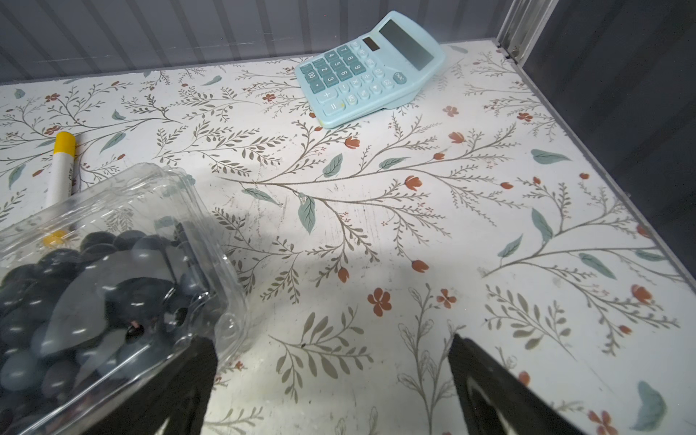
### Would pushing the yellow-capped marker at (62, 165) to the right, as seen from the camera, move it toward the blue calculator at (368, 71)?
yes

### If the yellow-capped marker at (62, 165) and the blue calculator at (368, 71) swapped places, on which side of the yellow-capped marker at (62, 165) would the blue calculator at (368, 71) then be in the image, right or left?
left

